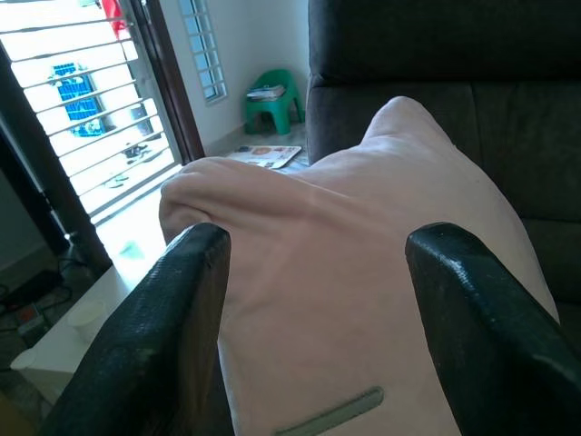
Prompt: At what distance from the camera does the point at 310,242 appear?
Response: 25.0 cm

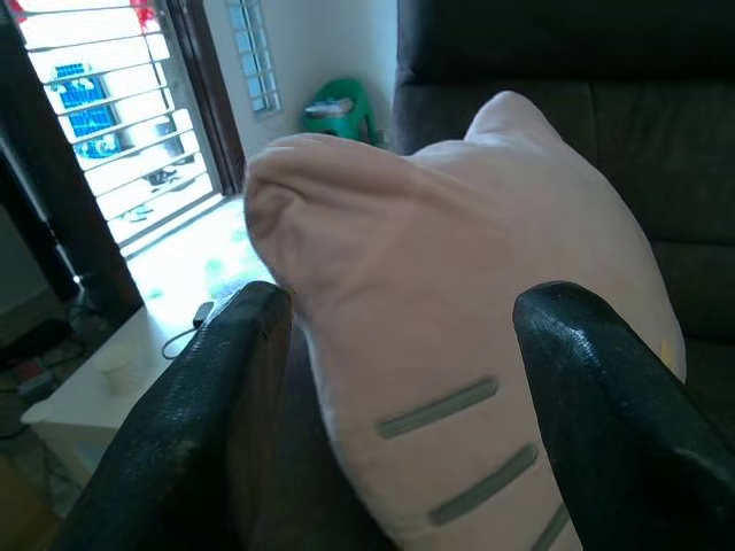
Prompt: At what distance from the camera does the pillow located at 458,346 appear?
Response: 26.6 cm

